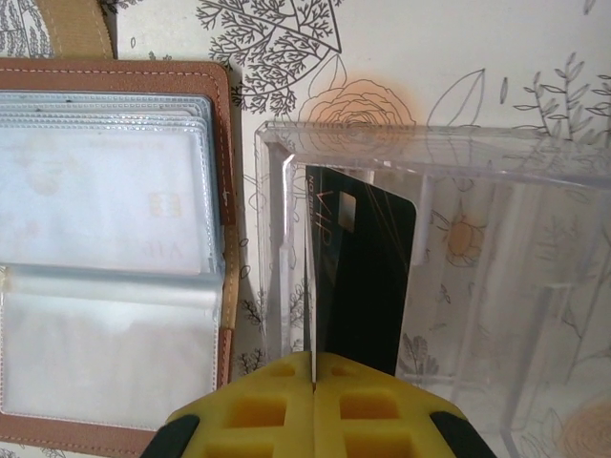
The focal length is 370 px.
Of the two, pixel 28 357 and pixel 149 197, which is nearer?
pixel 149 197

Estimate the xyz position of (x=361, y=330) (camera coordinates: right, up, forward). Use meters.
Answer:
(0.014, -0.027, 0.098)

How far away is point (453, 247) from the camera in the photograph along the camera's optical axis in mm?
139

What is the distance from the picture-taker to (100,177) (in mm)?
134

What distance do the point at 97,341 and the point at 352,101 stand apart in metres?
0.142

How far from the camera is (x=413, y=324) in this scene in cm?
15.3

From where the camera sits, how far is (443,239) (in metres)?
0.138

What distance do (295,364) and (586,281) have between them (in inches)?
4.81

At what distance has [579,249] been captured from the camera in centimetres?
13.4

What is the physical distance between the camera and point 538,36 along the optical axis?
11.2 centimetres

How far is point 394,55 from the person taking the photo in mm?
118

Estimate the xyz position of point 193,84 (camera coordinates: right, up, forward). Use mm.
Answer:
(-39, 49, 126)

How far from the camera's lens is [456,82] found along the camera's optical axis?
11.9 centimetres

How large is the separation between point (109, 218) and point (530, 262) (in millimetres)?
158

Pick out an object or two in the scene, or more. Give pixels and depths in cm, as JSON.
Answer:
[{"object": "counter", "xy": [496, 67], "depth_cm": 11.6}, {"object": "holder", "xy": [105, 334], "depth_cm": 15.5}, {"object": "pale card", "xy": [105, 205], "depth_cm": 13.7}, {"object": "tray", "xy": [449, 142], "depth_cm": 12.5}]

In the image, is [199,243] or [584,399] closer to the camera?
[199,243]

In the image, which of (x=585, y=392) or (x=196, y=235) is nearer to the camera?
(x=196, y=235)

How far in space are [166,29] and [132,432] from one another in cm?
16.5
